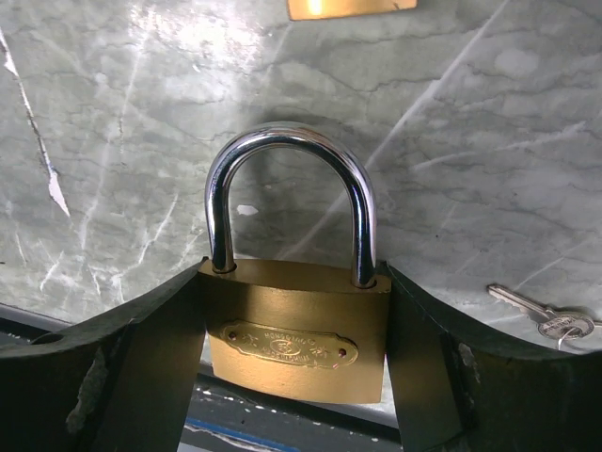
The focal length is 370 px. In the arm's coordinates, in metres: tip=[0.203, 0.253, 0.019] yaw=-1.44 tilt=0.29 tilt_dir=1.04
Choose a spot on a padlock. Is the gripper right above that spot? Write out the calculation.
Padlock: at (297, 329)
Going straight down, the gripper lands at: (294, 269)
Offset right in the picture ≈ 0.009 m
Offset up in the picture ≈ 0.008 m (measured parallel to the ground, though from here the point appears below the landing spot)
Picture right, in the arm's axes = (cos(yaw), sin(yaw)) = (cos(-1.44), sin(-1.44)) = (0.130, -0.991)
Picture up, in the arm's axes = (-sin(yaw), cos(yaw)) = (0.991, 0.130)
Move = offset right × picture right + offset up × picture up = 0.009 × (0.130, -0.991) + 0.008 × (0.991, 0.130) = (0.009, -0.008) m
Goal = tip + move = (0.203, 0.253) + (0.009, -0.008) = (0.212, 0.245) m
Length of the move = √(0.009² + (-0.008)²) = 0.012 m
Lined up (within 0.02 m)? 0.012 < 0.02, so yes
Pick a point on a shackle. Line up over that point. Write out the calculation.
Shackle: at (270, 136)
Going straight down, the gripper lands at: (294, 269)
Offset right in the picture ≈ -0.004 m
Offset up in the picture ≈ 0.061 m
Picture right, in the arm's axes = (cos(yaw), sin(yaw)) = (cos(-1.44), sin(-1.44)) = (0.130, -0.991)
Picture up, in the arm's axes = (-sin(yaw), cos(yaw)) = (0.991, 0.130)
Move = offset right × picture right + offset up × picture up = -0.004 × (0.130, -0.991) + 0.061 × (0.991, 0.130) = (0.060, 0.012) m
Goal = tip + move = (0.203, 0.253) + (0.060, 0.012) = (0.263, 0.265) m
Length of the move = √(0.060² + 0.012²) = 0.061 m
Lined up already (within 0.02 m)? 0.061 ≥ 0.02, so no
